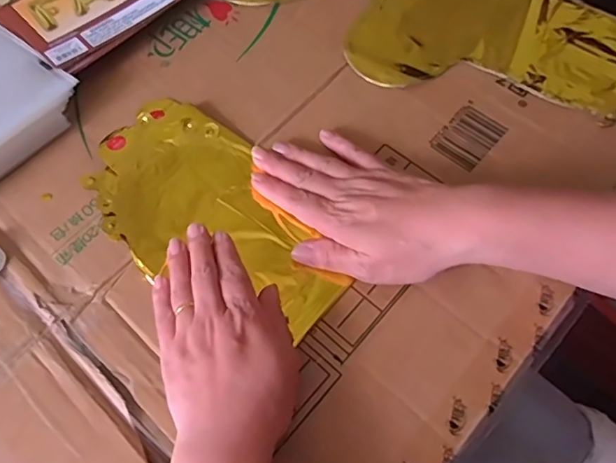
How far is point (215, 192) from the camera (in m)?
0.419
